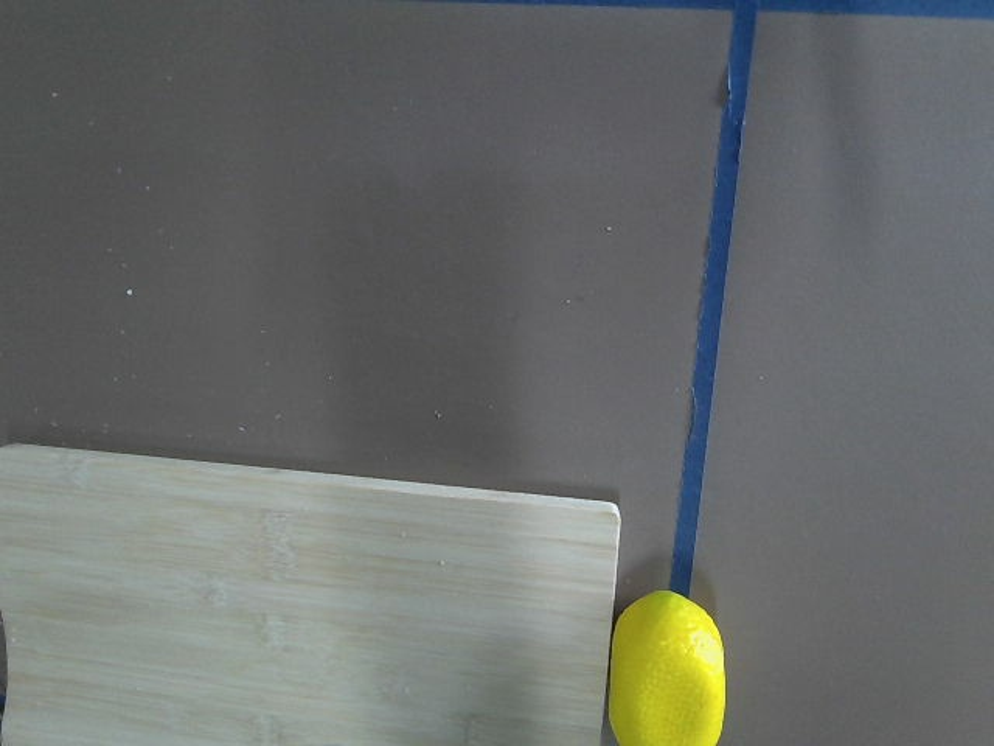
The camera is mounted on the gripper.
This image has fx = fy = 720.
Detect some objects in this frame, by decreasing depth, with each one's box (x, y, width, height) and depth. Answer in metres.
- wooden cutting board: [0, 446, 618, 300], 0.380 m
- yellow lemon: [609, 591, 116, 155], 0.321 m

